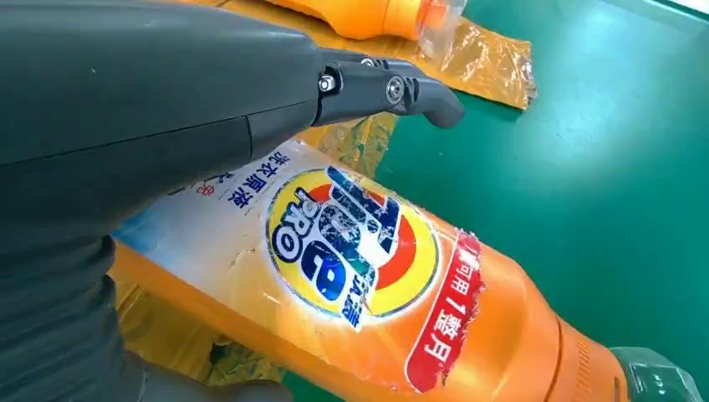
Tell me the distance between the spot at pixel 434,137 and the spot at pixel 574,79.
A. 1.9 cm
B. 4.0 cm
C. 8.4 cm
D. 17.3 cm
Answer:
D. 17.3 cm
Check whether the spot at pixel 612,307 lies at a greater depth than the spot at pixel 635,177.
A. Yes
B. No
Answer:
B. No
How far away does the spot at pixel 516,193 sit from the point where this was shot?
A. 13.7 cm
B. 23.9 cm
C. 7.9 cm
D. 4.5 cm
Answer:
B. 23.9 cm
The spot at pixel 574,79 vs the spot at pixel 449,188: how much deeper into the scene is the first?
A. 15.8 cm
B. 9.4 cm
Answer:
B. 9.4 cm
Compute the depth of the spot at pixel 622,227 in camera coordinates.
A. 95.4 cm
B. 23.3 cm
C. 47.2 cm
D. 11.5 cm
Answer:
B. 23.3 cm
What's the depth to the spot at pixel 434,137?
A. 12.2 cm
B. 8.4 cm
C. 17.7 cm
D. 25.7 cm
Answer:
D. 25.7 cm
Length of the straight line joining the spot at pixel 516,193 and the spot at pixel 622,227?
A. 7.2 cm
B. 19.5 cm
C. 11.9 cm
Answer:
A. 7.2 cm
